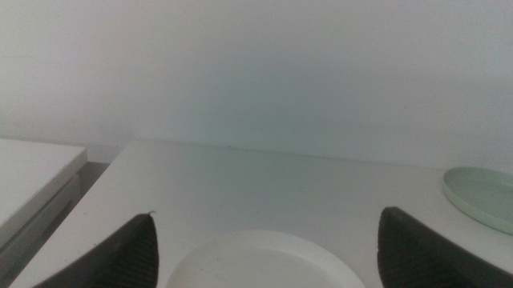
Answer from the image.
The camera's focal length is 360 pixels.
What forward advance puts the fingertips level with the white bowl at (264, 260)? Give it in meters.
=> 0.225 m
